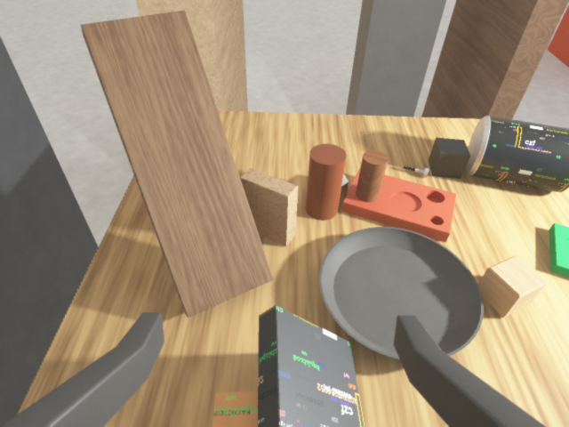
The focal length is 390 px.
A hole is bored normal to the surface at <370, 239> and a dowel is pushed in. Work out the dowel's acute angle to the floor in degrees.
46°
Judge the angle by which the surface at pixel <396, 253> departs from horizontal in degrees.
0°
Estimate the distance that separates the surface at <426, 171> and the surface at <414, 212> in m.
0.086 m
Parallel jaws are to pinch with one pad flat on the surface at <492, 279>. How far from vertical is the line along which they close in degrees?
89°
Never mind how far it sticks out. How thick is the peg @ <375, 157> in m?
0.026 m
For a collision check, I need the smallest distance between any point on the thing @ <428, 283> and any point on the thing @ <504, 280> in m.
0.007 m
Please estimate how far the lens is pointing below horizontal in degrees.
44°
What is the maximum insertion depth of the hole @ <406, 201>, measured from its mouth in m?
0.003 m
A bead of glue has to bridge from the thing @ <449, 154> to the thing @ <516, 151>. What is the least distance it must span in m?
0.005 m
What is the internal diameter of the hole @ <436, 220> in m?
0.015 m
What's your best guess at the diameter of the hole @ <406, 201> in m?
0.035 m
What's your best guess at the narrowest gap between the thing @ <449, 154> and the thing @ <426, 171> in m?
0.006 m
